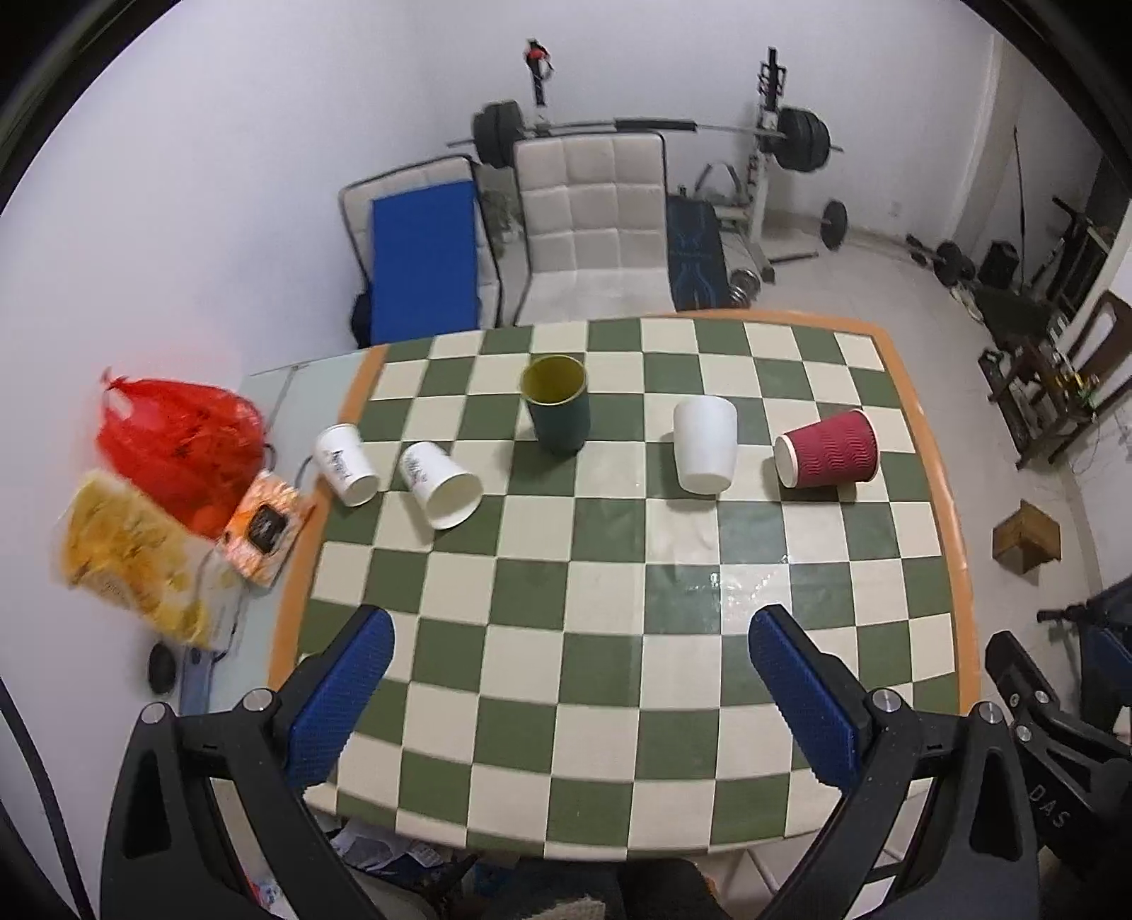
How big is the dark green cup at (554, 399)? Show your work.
Actual size ~ 11.7 cm
Edge pixels: (550, 354), (561, 454)
Size in the image = sqrt((561 - 550)**2 + (454 - 354)**2) = 101 px
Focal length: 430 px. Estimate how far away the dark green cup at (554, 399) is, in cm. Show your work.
Distance = focal length * actual size / size in the image = 430 * 11.7 / 101 = 49.8 cm
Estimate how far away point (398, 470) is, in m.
0.541
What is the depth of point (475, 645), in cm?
42.5
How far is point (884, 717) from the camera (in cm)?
6.1
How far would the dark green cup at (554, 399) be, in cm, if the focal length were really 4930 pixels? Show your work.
Distance = focal length * actual size / size in the image = 4930 * 11.7 / 101 = 571.1 cm
